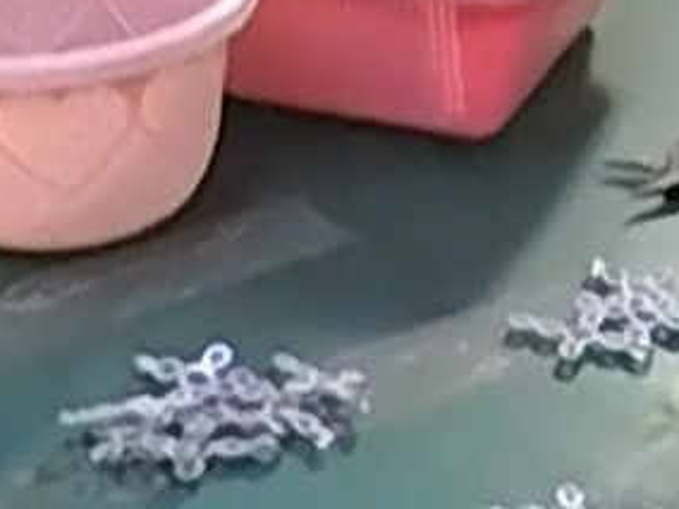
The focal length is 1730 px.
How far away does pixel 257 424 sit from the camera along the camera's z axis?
52.4cm

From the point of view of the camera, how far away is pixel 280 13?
2.218ft

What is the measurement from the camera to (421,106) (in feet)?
2.235

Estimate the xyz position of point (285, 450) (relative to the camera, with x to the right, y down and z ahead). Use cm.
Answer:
(-1.6, 5.8, 51.8)

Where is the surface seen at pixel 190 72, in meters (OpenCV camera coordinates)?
(-0.051, -0.062, 0.598)

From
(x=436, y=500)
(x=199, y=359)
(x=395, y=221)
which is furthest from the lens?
(x=395, y=221)

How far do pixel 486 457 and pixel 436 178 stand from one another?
185 mm

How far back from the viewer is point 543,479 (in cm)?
49.8

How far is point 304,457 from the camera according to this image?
516 mm

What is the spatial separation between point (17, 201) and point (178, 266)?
62mm

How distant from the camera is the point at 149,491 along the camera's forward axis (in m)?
0.503

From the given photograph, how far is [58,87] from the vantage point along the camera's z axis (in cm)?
56.7

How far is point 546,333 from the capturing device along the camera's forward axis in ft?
1.853

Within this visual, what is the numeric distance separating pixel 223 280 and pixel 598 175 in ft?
0.501

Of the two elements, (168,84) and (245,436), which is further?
(168,84)

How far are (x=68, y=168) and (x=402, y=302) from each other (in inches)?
4.72

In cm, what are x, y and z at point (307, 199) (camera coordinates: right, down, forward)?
(-1.2, -2.1, 65.7)

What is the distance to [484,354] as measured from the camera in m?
0.560

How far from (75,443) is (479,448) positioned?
4.68 inches

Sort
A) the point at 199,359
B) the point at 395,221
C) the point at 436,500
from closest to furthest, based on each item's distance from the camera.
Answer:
the point at 436,500, the point at 199,359, the point at 395,221

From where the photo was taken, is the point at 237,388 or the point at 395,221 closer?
the point at 237,388

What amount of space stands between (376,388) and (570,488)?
0.078 m
